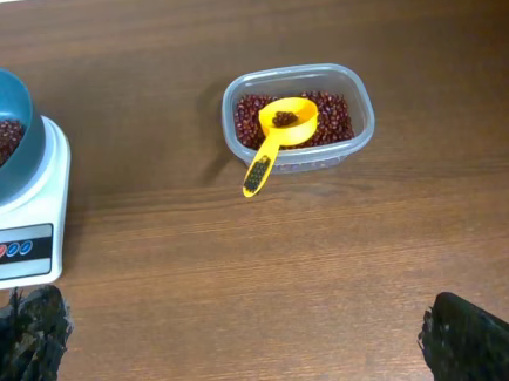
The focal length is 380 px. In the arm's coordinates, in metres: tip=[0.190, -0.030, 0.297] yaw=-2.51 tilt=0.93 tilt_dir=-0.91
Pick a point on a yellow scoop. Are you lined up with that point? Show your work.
Yellow scoop: pixel (293, 134)
Spot straight below the gripper: (260, 360)
Gap right in the picture ≈ 0.036 m
Gap up in the picture ≈ 0.214 m
Picture right, in the arm's axes = (cos(yaw), sin(yaw)) = (cos(-2.51), sin(-2.51)) = (-0.807, -0.590)
Picture up, in the arm's axes = (-sin(yaw), cos(yaw)) = (0.590, -0.807)
Move = gap right × picture right + gap up × picture up = 0.036 × (-0.807, -0.590) + 0.214 × (0.590, -0.807) = (0.097, -0.194) m
Goal = tip + move = (0.190, -0.030) + (0.097, -0.194) = (0.287, -0.224) m
Distance to move = √(0.097² + (-0.194)²) = 0.217 m
Lined up (within 0.02 m)? 0.217 ≥ 0.02, so no
